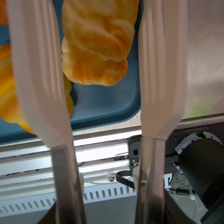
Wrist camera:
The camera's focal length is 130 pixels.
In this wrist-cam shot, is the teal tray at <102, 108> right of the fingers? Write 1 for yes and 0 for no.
0
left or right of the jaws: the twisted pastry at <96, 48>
left
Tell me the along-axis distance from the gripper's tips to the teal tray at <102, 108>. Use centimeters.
8.3 cm
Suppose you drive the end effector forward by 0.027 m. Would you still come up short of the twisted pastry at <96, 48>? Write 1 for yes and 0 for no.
1
